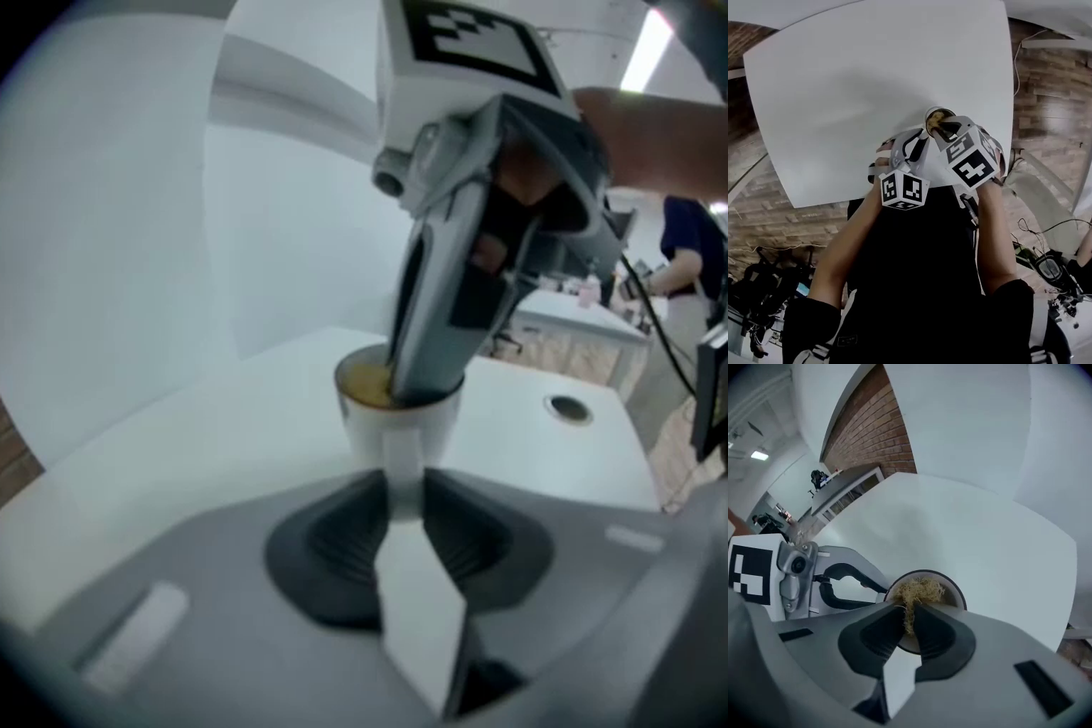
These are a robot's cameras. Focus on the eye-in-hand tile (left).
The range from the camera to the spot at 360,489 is nine centimetres.
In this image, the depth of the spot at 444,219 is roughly seven centimetres.
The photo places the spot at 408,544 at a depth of twelve centimetres.
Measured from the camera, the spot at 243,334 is fifty-two centimetres away.
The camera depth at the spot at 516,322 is seventy centimetres.
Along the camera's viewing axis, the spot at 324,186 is sixty centimetres out.
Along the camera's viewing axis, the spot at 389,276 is one hundred two centimetres out.
